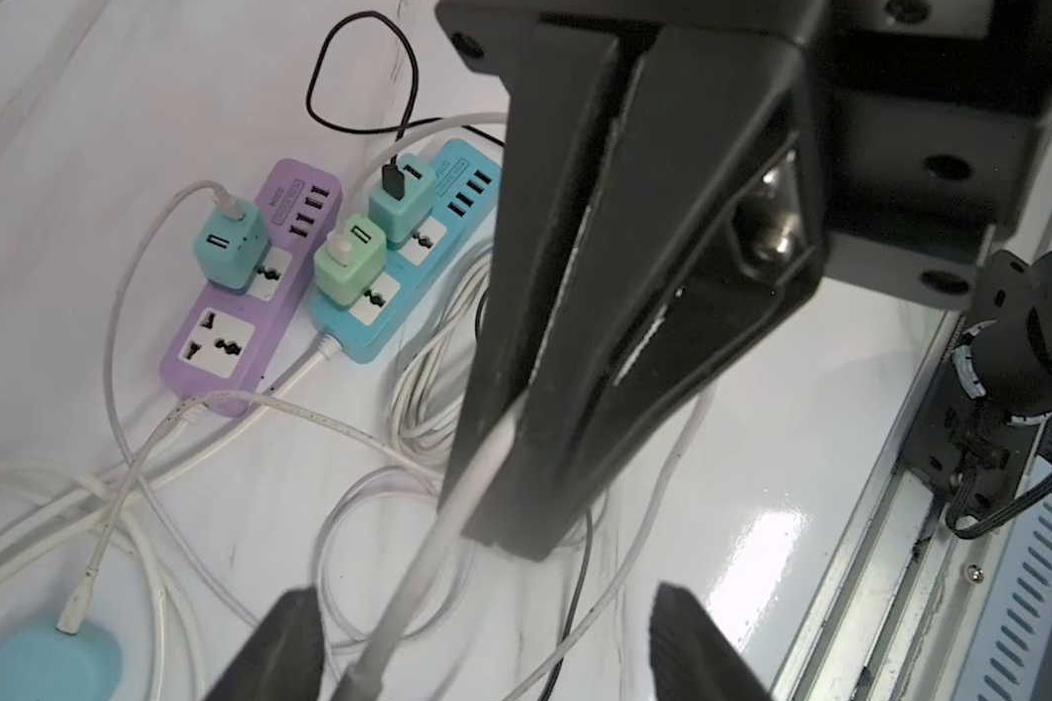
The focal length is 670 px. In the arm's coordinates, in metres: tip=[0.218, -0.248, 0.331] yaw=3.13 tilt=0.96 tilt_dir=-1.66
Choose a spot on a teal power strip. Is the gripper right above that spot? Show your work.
Teal power strip: pixel (423, 249)
Spot straight below the gripper: (430, 631)
Gap right in the picture ~ -0.013 m
Gap up in the picture ~ 0.209 m
Picture right, in the arm's axes = (cos(yaw), sin(yaw)) = (cos(3.13), sin(3.13)) = (-1.000, 0.012)
Picture up, in the arm's axes = (-sin(yaw), cos(yaw)) = (-0.012, -1.000)
Move = gap right * picture right + gap up * picture up = -0.013 * (-1.000, 0.012) + 0.209 * (-0.012, -1.000) = (0.010, -0.209) m
Target = tip + move = (0.218, -0.248) + (0.010, -0.209) = (0.228, -0.457) m
Distance to move = sqrt(0.010**2 + (-0.209)**2) = 0.209 m
Lined up (within 0.02 m)? 0.209 >= 0.02, so no
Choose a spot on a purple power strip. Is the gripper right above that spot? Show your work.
Purple power strip: pixel (247, 300)
Spot straight below the gripper: (430, 631)
Gap right in the picture ~ -0.120 m
Gap up in the picture ~ 0.170 m
Picture right, in the arm's axes = (cos(yaw), sin(yaw)) = (cos(3.13), sin(3.13)) = (-1.000, 0.012)
Picture up, in the arm's axes = (-sin(yaw), cos(yaw)) = (-0.012, -1.000)
Move = gap right * picture right + gap up * picture up = -0.120 * (-1.000, 0.012) + 0.170 * (-0.012, -1.000) = (0.118, -0.171) m
Target = tip + move = (0.218, -0.248) + (0.118, -0.171) = (0.336, -0.419) m
Distance to move = sqrt(0.118**2 + (-0.171)**2) = 0.208 m
Lined up (within 0.02 m)? 0.208 >= 0.02, so no
